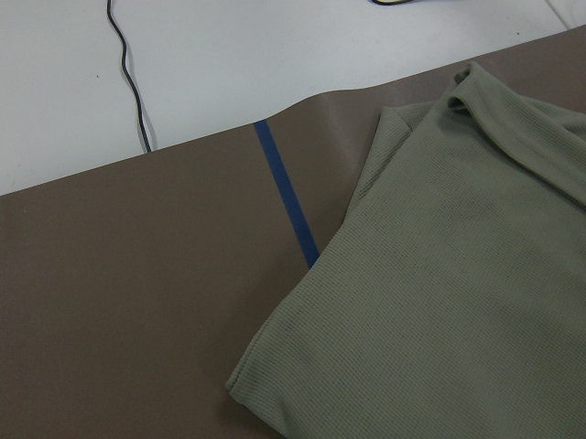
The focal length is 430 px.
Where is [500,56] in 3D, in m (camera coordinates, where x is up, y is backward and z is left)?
(0.140, -0.357, -0.174)

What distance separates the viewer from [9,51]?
48.0 centimetres

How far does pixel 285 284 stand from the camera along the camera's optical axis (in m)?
0.283

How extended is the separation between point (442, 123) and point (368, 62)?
188 mm

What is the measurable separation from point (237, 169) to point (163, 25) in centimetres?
29.0

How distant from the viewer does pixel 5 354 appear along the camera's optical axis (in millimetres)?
265

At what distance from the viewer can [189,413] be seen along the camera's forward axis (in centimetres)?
25.4

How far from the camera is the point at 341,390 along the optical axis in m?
0.259

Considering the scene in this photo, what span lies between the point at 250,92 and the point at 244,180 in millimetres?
191

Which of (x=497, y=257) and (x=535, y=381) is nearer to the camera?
(x=535, y=381)

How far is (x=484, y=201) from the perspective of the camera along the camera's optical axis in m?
0.307

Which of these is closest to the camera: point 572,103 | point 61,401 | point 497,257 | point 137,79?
point 61,401

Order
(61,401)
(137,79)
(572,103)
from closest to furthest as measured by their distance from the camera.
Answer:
1. (61,401)
2. (572,103)
3. (137,79)

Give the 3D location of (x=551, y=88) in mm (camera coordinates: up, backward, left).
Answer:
(109, -346, -211)

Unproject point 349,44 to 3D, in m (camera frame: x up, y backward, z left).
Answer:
(0.206, -0.494, -0.065)

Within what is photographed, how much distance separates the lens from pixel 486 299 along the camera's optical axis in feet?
0.921

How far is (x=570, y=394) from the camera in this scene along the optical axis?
259 mm

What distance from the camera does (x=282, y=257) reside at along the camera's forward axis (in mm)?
290

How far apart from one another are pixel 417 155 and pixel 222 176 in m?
0.147

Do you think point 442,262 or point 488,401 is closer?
point 488,401

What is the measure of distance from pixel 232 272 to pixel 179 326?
4.8cm

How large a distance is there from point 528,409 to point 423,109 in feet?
0.727

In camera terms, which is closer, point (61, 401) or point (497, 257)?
point (61, 401)
